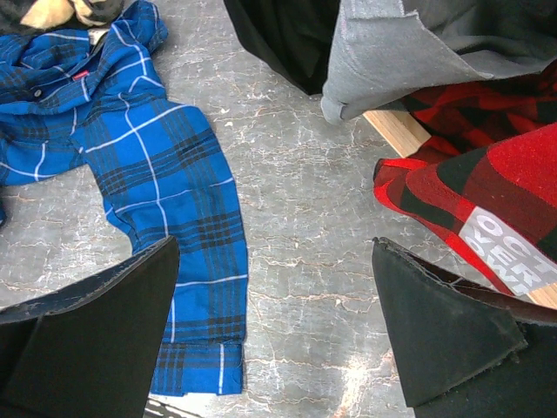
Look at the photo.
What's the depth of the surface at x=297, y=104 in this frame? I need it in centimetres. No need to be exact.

Close to 47 centimetres.

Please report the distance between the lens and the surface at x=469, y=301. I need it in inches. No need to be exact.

Somewhere near 3 inches.

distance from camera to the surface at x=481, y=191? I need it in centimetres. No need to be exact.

Roughly 15 centimetres from the viewpoint.

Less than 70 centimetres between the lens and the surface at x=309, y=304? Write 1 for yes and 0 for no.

1

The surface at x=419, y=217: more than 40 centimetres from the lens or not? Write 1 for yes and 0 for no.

0

